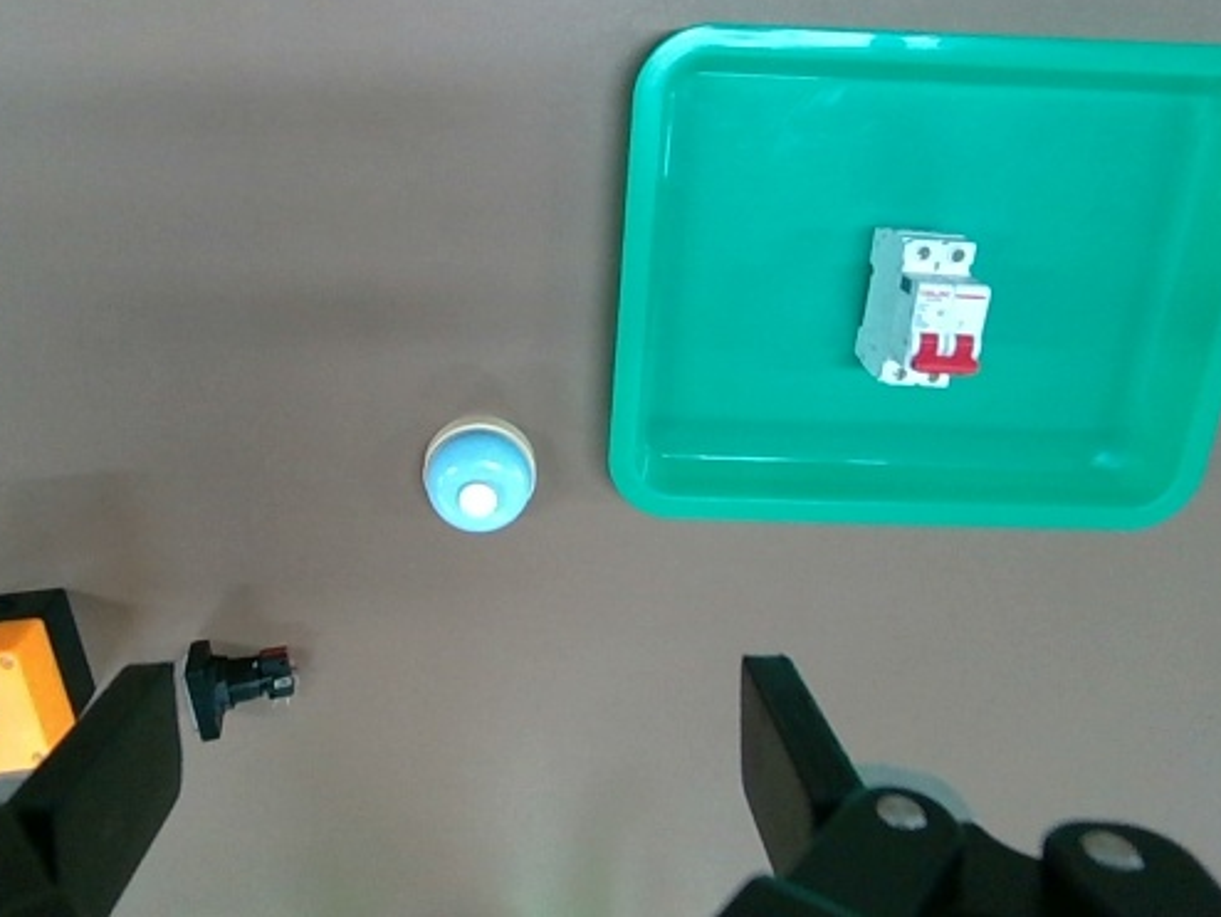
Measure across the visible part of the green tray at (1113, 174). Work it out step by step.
Actual span ≈ 26.0 cm
Edge pixels: (945, 523), (966, 39)
Span in the image = √((966 − 945)² + (523 − 39)²) = 484 px
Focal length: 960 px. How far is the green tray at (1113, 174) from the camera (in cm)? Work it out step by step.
Distance = focal length × actual span ÷ span in the image = 960 × 26.0 ÷ 484 = 51.6 cm
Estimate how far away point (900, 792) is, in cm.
10.7
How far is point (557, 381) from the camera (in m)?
0.537
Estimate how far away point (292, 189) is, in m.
0.504
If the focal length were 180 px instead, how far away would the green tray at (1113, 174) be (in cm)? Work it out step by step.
Distance = focal length × actual span ÷ span in the image = 180 × 26.0 ÷ 484 = 9.7 cm
